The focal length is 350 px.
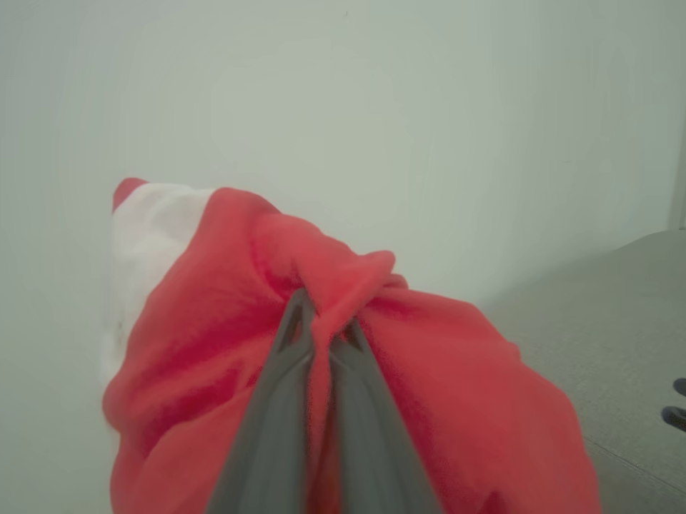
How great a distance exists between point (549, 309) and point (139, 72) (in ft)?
2.537

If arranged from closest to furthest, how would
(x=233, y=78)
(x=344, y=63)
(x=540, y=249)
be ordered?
(x=233, y=78) < (x=344, y=63) < (x=540, y=249)

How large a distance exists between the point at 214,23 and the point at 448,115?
0.455 metres

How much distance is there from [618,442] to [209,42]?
707 mm

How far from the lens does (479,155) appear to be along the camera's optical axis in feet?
2.566

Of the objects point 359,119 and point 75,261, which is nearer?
point 75,261

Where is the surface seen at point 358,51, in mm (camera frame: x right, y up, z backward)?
(26, 340, -584)

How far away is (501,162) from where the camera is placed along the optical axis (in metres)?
0.821

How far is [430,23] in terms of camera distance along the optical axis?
638 millimetres

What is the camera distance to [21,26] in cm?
35.5

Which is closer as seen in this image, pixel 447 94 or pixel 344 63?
pixel 344 63

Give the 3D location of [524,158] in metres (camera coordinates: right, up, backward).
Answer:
(0.428, 0.233, -0.842)

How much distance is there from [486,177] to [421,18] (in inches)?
14.09

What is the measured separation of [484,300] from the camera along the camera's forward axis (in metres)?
0.925

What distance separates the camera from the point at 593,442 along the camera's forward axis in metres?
0.398

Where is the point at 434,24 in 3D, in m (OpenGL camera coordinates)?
(0.164, 0.419, -0.642)

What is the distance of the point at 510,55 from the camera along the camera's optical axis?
2.469ft

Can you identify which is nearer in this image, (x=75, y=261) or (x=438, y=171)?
(x=75, y=261)

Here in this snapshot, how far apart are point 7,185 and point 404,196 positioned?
23.90 inches

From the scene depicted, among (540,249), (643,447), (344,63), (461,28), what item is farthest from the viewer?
(540,249)

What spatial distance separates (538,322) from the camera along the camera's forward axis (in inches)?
25.36

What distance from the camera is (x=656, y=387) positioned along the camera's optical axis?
0.428 meters

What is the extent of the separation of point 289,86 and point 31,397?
574 mm
